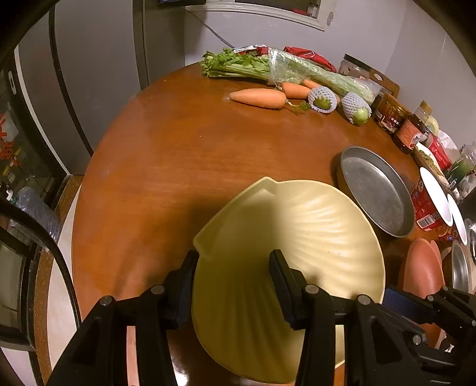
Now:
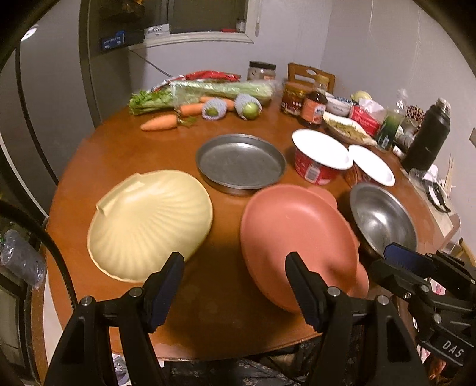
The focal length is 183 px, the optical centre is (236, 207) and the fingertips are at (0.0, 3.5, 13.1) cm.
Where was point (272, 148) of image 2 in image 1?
[398, 180]
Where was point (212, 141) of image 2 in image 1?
[346, 150]
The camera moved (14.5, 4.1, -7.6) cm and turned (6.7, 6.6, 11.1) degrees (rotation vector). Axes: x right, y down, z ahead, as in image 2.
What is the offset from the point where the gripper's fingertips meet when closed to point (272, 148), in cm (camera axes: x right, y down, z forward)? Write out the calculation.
In image 1: (398, 180)
Lens distortion: too large to triangulate
Depth ~ 30.0 cm
Right of the camera ~ 6.3 cm
Down from the camera ~ -10.2 cm
Offset = (right, down, depth) - fingertips = (6.3, -10.2, 30.0) - (0.0, 3.5, 13.1) = (6.3, -13.7, 16.9) cm
Would the fingertips close on that exact spot? no
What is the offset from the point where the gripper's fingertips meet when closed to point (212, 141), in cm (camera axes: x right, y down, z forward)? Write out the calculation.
In image 1: (346, 150)
Lens distortion: too large to triangulate
Depth ~ 29.6 cm
Right of the camera ~ -4.0 cm
Down from the camera ~ -11.4 cm
Offset = (right, down, depth) - fingertips = (-4.0, -11.4, 29.6) - (0.0, 3.5, 13.1) = (-4.0, -14.9, 16.5) cm
Would the fingertips close on that exact spot? no
